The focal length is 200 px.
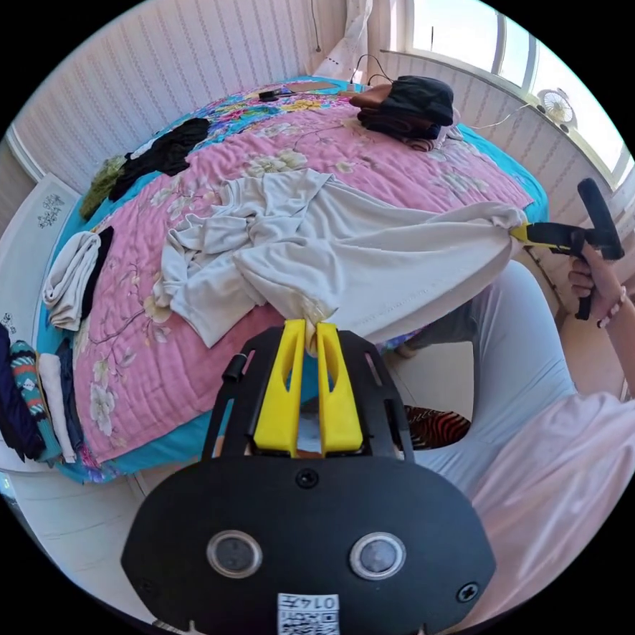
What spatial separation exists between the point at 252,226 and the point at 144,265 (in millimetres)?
306

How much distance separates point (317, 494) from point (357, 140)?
2.498ft

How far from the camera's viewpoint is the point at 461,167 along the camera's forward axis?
0.426 m

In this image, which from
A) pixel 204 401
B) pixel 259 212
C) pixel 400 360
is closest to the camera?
pixel 204 401

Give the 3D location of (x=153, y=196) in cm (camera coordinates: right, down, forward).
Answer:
(-56.8, -41.9, 48.1)

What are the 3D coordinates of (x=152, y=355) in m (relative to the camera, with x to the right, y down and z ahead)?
(-0.322, 0.074, 0.311)

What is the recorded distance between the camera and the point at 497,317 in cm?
32.7

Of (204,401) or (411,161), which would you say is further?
(411,161)

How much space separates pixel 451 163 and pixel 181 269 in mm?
793

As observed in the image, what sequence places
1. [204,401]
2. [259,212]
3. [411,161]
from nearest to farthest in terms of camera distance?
1. [204,401]
2. [259,212]
3. [411,161]

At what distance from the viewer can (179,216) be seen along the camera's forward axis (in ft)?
1.399

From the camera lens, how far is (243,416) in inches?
2.59

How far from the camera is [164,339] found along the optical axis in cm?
32.0

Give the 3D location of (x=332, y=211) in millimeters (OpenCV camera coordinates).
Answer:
(30, -208, 363)

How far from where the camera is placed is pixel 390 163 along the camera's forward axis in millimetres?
426

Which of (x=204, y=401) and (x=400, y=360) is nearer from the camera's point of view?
(x=204, y=401)

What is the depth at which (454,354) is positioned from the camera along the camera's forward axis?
2.787 ft

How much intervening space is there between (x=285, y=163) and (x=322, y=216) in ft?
0.879

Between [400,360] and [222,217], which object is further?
[400,360]

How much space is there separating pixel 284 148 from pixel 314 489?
72.4cm

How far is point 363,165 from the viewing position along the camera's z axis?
425mm

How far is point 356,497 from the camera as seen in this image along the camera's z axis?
0.132ft

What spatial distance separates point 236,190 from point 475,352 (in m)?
0.684
